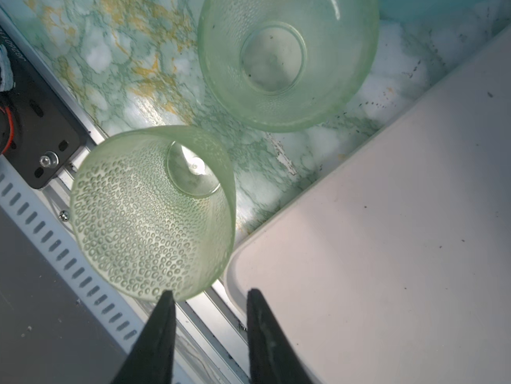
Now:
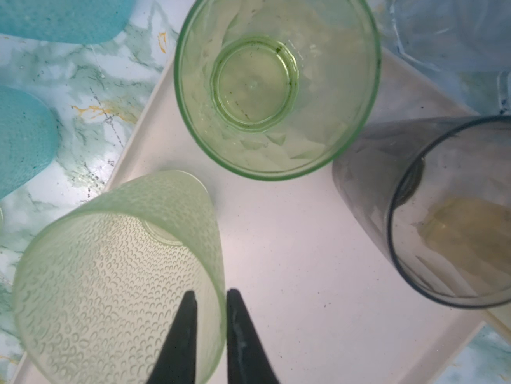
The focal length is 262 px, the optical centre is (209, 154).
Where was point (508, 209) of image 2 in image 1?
out of view
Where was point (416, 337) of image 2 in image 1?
out of view
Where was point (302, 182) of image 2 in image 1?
out of view
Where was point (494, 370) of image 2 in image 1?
out of view
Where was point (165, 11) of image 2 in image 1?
out of view
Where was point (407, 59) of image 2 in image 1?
out of view
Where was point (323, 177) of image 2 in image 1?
out of view
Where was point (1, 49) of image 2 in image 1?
out of view
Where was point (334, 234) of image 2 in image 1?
out of view
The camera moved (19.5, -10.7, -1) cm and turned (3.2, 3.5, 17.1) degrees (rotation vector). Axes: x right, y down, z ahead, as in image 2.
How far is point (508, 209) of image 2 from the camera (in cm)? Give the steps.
Match in image 1: out of view, so can't triangulate
Depth ≈ 12.0 cm
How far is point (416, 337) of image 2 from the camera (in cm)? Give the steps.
Match in image 1: out of view, so can't triangulate
Depth ≈ 19.8 cm
